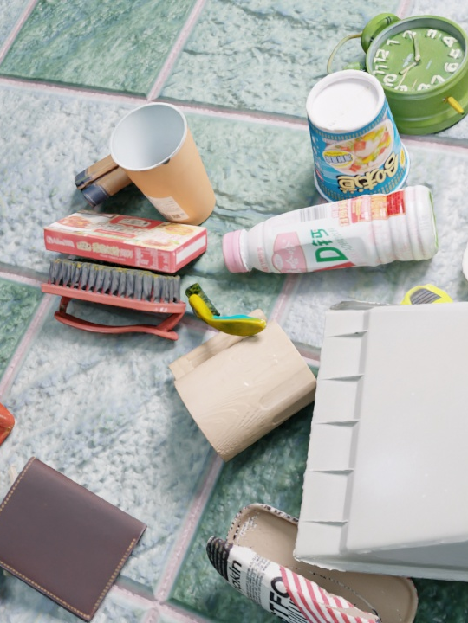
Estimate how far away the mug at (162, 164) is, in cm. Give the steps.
Edges: (149, 103), (197, 225)
Physical size across the line of sight: about 13.1 cm
Size in the image = sqrt((197 - 149)^2 + (225 - 103)^2) = 131 px
Focal length: about 800 px
Distance = focal length * physical size / size in the image = 800 * 13.1 / 131 = 80.0 cm
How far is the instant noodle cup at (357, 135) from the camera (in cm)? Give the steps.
Edges: (353, 69), (353, 198)
Physical size across the line of sight: about 12.2 cm
Size in the image = 198 - 69 = 129 px
Distance = focal length * physical size / size in the image = 800 * 12.2 / 129 = 75.7 cm
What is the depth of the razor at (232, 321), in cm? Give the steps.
Edges: (185, 290), (261, 331)
Physical size across the line of sight: about 7.7 cm
Size in the image = sqrt((261 - 185)^2 + (331 - 290)^2) = 86 px
Distance = focal length * physical size / size in the image = 800 * 7.7 / 86 = 71.6 cm
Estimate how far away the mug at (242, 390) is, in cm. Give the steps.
Edges: (192, 419), (297, 349)
Physical size across the line of sight: about 11.2 cm
Size in the image = sqrt((297 - 192)^2 + (419 - 349)^2) = 126 px
Distance = focal length * physical size / size in the image = 800 * 11.2 / 126 = 71.1 cm
